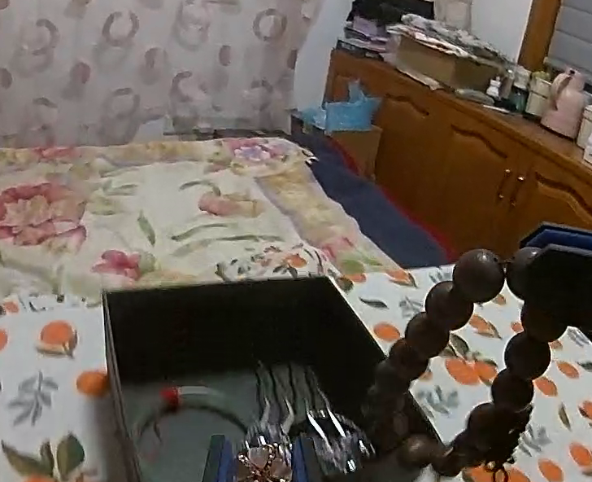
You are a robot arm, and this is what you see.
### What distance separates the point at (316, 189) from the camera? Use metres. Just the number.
1.282

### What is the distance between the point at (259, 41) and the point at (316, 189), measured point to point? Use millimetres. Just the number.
1076

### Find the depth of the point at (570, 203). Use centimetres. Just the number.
131.1

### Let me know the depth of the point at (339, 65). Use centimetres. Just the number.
223.0

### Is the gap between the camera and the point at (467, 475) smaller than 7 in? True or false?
false

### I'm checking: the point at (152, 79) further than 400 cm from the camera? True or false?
false

